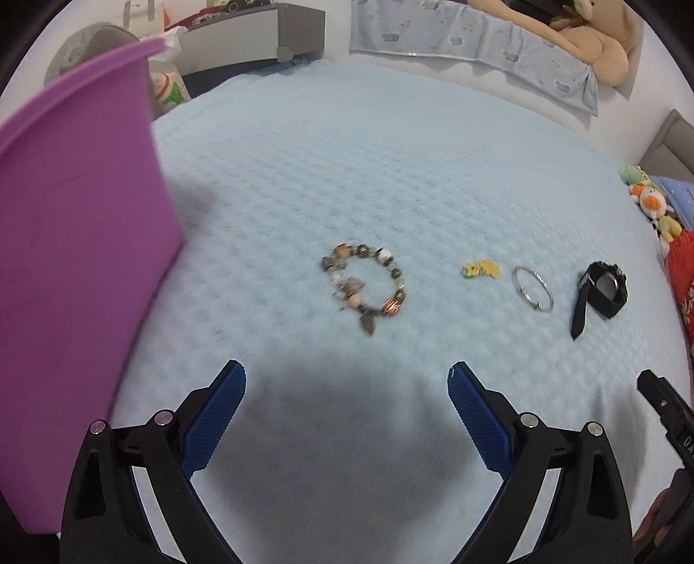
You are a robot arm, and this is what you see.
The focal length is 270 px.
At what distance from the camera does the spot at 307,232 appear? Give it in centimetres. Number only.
23
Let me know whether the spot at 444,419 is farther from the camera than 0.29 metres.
no
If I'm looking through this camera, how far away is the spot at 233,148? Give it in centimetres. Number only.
32
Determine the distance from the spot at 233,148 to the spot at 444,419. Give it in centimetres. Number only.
40
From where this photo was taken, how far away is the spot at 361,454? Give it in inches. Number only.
5
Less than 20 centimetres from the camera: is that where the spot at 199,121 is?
no
